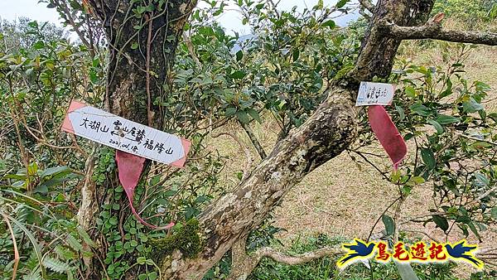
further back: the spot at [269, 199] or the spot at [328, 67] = The spot at [328, 67]
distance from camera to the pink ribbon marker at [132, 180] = 1.37 m
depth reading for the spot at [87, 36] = 1.51 m
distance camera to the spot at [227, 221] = 1.45 m
